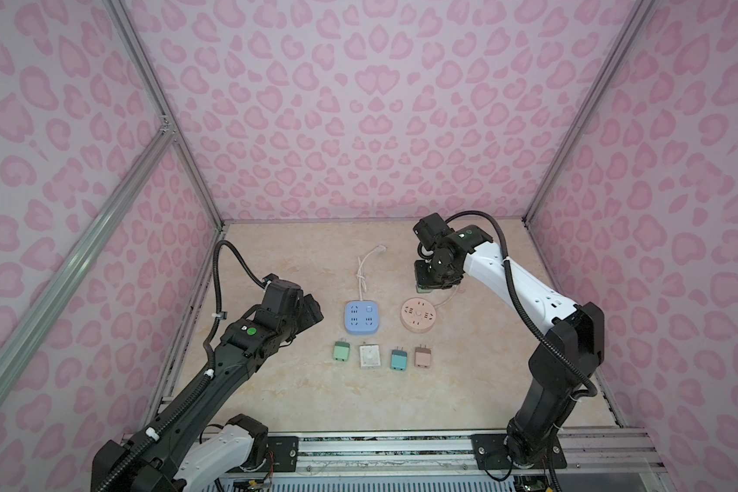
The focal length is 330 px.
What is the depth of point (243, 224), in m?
1.232
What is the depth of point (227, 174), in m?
1.106
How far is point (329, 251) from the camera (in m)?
1.149
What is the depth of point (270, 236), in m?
1.203
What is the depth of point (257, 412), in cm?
81.7
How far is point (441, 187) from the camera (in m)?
1.163
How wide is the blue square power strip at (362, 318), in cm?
10.0
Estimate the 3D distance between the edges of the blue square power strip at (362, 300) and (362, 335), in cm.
9.8
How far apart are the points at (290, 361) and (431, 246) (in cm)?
51.5
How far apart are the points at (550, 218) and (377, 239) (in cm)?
61.3
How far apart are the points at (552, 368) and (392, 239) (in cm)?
74.6
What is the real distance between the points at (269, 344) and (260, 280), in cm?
19.4
